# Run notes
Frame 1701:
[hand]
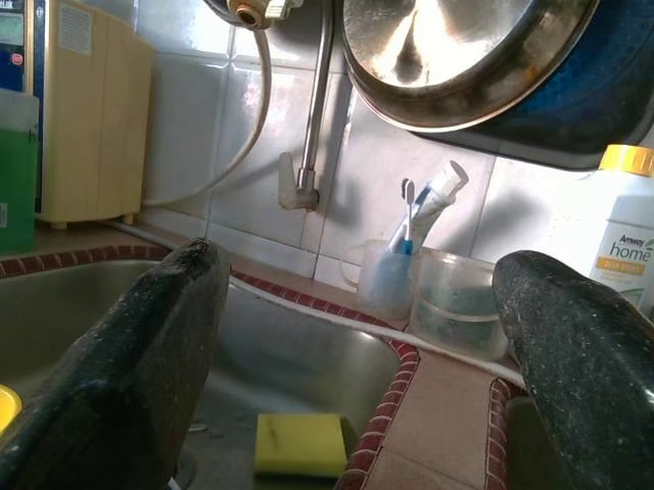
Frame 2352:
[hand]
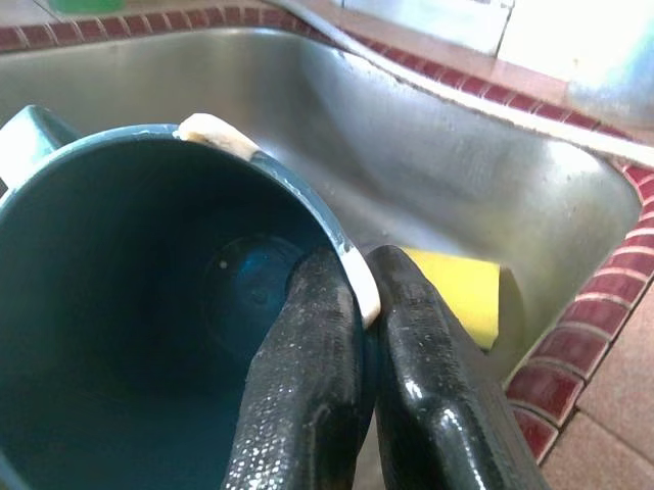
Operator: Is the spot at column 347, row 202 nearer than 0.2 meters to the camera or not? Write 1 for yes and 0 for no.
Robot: 0
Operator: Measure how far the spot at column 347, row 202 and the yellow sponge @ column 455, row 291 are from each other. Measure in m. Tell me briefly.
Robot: 0.149 meters or so.
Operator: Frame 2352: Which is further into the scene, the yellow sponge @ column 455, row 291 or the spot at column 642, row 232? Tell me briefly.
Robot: The yellow sponge @ column 455, row 291, it's more distant.
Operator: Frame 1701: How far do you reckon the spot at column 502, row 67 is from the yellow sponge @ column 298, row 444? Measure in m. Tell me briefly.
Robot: About 0.438 meters.
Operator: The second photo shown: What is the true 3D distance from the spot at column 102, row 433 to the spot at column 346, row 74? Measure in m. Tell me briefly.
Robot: I get 0.350 meters.
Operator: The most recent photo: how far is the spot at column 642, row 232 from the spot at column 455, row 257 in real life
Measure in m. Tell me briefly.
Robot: ~0.159 meters
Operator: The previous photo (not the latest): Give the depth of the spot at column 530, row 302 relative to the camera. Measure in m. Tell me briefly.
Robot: Somewhere near 0.086 meters.
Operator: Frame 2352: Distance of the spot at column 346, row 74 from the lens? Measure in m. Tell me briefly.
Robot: Somewhere near 0.369 meters.
